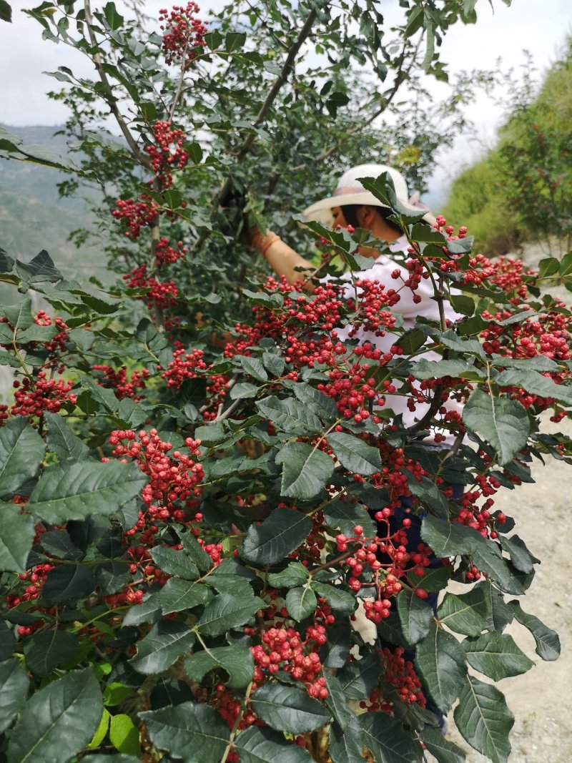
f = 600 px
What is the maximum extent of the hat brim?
0.35 m
